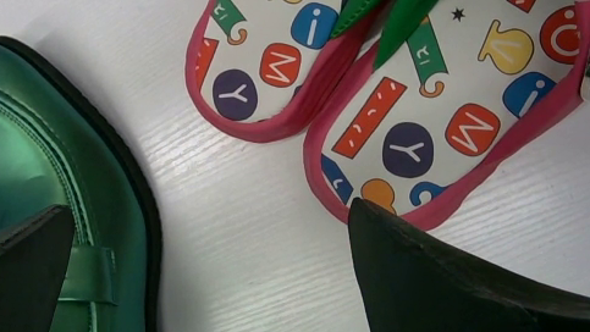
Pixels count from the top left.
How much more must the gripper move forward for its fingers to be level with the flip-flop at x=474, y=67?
Around 3 inches.
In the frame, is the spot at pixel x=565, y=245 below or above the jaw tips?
Below.
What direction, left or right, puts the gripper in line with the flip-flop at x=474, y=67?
Right.
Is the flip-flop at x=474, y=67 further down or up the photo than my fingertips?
Up.
